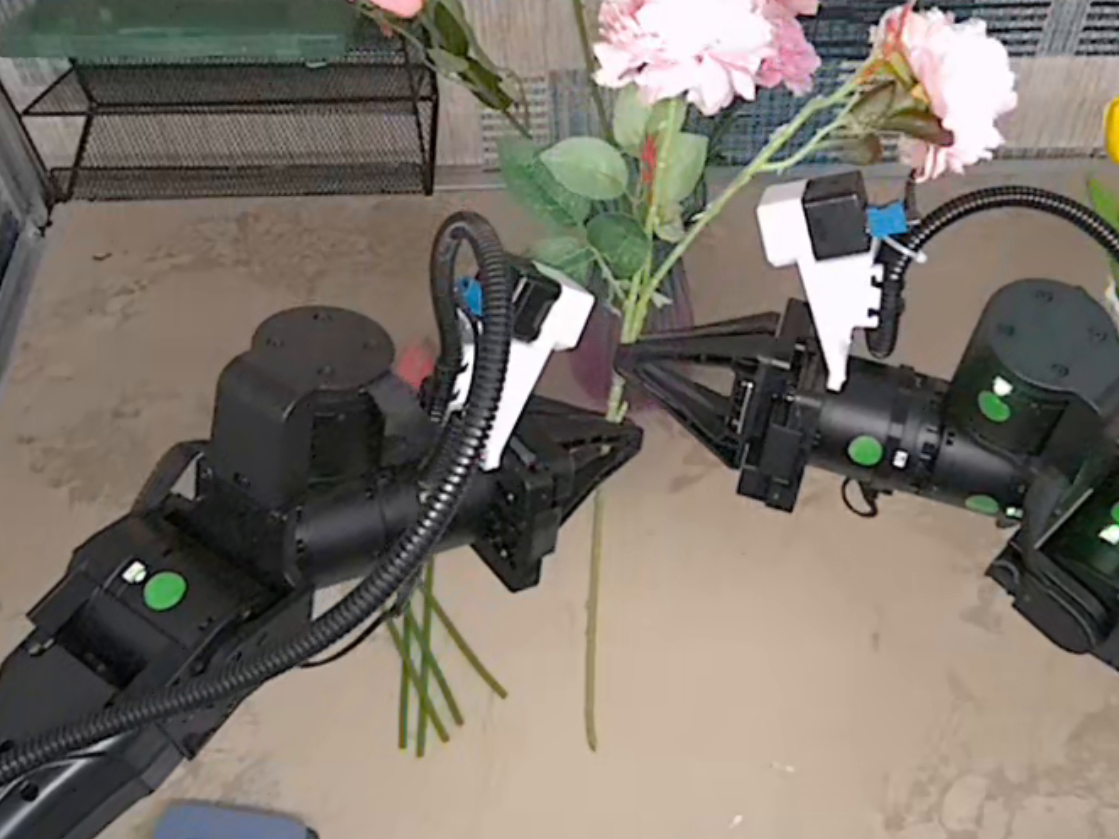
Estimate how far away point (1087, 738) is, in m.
0.89
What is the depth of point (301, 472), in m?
0.51
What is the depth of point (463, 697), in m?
0.91
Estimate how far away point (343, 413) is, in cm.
50.2
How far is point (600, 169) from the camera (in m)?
0.59
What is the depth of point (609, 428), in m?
0.64
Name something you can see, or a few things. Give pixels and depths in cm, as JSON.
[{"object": "green mat on shelf", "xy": [93, 19], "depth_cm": 99.5}]
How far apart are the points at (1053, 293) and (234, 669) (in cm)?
36.4
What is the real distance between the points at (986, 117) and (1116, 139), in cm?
34.1
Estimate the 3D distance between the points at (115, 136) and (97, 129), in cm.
3.4
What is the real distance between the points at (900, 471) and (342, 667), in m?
0.51
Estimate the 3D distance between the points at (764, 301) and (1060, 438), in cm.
62.2
